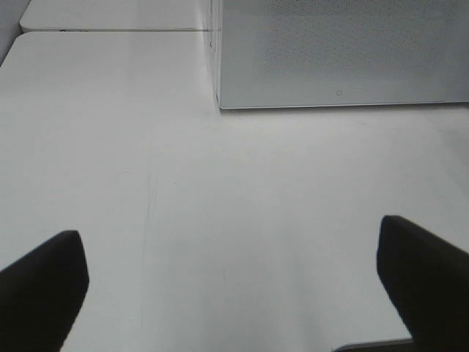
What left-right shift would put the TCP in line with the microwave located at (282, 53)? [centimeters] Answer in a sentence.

Measured sideways from the fingers, the position of the microwave located at (282, 53) is 6.8 centimeters to the right.

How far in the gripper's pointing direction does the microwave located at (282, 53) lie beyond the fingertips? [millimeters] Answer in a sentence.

The along-axis distance from the fingertips to the microwave located at (282, 53) works out to 374 millimeters.

